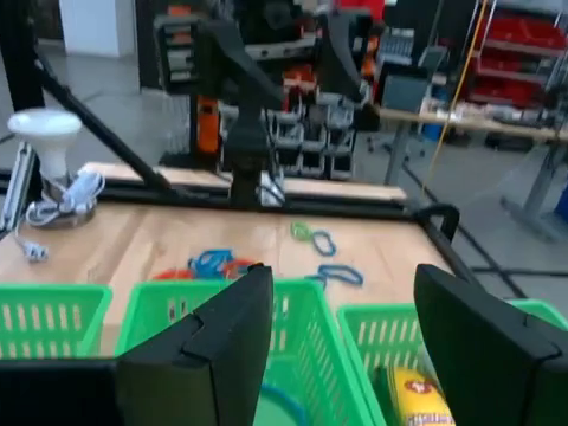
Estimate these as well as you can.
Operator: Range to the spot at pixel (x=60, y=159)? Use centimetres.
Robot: Depth: 62 cm.
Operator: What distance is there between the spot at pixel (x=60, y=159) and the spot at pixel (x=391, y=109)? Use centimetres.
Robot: It's about 200 cm.
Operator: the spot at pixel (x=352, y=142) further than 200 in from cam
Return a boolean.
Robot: False
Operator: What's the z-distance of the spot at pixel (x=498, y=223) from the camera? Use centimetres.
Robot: 286 cm, roughly.
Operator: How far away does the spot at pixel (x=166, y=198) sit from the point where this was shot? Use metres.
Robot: It's 0.74 m away.
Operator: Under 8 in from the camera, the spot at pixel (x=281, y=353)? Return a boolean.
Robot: False
